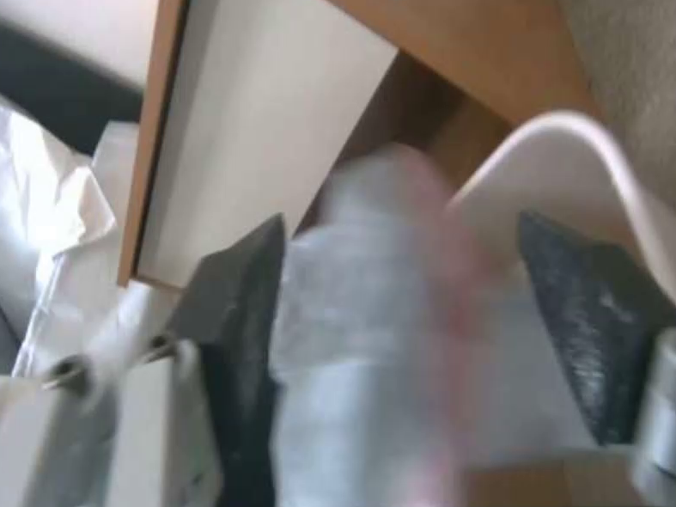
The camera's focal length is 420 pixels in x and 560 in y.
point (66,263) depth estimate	598 mm.
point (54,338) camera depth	557 mm.
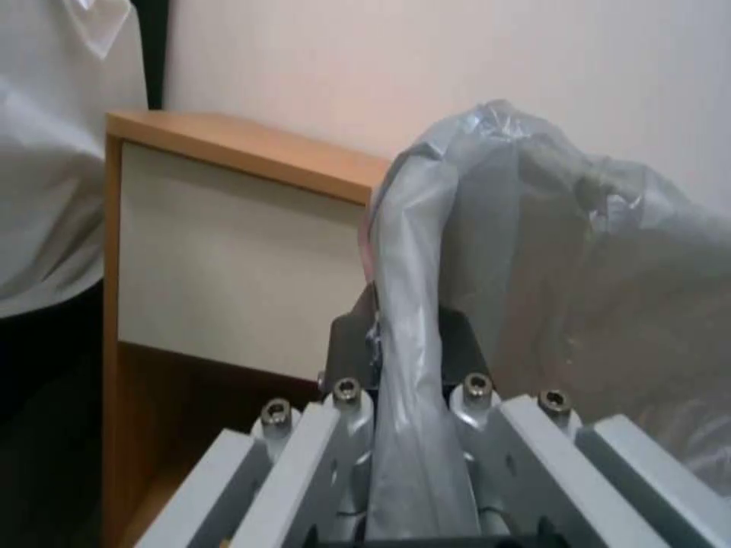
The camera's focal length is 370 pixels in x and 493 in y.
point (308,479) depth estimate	73 mm.
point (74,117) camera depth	365 mm.
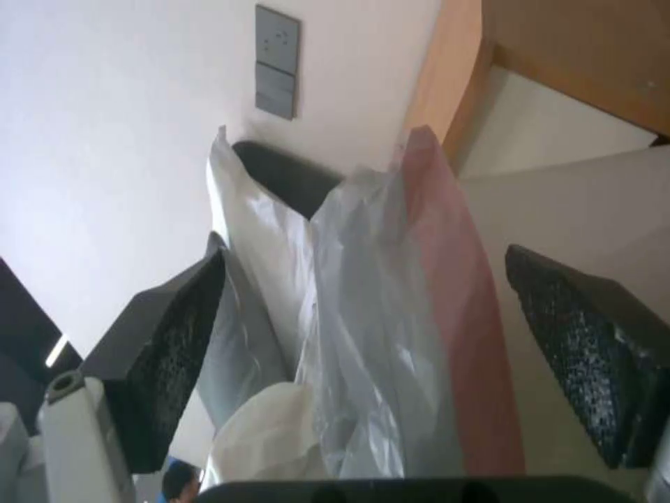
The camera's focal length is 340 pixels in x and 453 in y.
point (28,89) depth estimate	933 mm.
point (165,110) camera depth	851 mm.
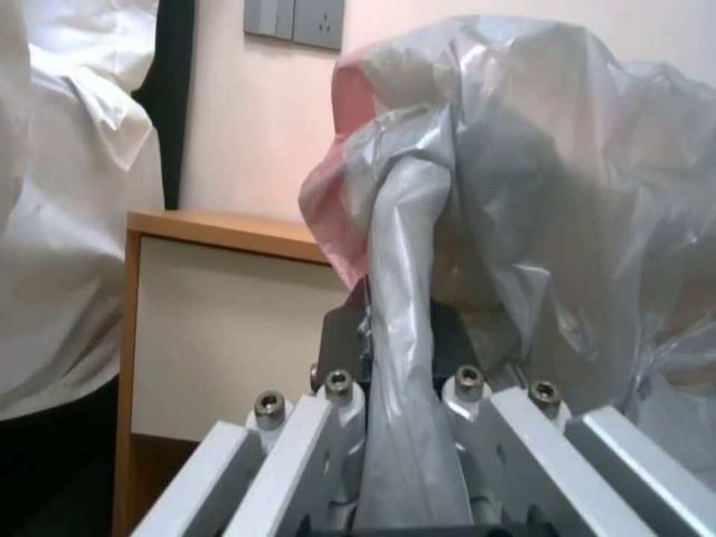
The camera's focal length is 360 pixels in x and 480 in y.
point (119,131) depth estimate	402 mm.
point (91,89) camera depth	384 mm.
